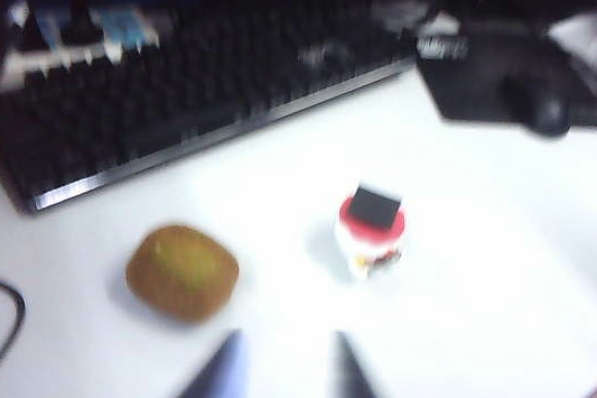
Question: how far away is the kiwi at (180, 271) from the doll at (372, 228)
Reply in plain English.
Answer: The doll and the kiwi sit about 0.134 m from each other.

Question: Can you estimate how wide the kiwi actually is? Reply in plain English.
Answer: The kiwi is roughly 0.067 m across.

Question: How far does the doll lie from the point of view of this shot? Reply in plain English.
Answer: In camera coordinates, the doll has a depth of 0.368 m.

